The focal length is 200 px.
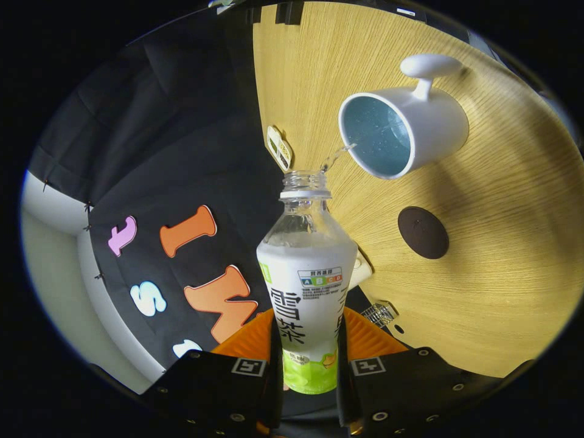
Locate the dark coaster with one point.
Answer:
[423,233]

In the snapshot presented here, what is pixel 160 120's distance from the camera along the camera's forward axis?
32.31 inches

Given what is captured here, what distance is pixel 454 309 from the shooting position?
0.854 ft

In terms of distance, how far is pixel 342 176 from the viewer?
0.425 metres

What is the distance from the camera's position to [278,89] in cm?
41.4

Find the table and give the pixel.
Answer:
[512,243]

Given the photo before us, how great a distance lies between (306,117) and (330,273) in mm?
432

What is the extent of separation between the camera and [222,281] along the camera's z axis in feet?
2.329

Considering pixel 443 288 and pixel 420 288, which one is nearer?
pixel 443 288

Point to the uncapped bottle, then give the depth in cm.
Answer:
(306,285), 8.6 cm

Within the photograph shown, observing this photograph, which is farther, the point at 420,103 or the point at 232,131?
the point at 232,131

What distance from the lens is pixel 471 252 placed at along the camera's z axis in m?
0.187

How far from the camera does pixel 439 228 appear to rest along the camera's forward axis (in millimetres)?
234

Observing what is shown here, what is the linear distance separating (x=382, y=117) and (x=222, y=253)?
0.748m

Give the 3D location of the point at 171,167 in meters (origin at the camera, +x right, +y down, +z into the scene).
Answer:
(-0.668, -0.326, 0.918)

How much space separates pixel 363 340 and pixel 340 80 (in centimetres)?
36.9

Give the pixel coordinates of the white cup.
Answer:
(402,130)

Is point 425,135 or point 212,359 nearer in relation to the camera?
point 212,359

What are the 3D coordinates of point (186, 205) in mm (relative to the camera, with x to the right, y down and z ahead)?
(-489, -76, 831)

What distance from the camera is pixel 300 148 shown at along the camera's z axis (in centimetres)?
51.9

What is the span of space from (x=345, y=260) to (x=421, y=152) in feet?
0.319
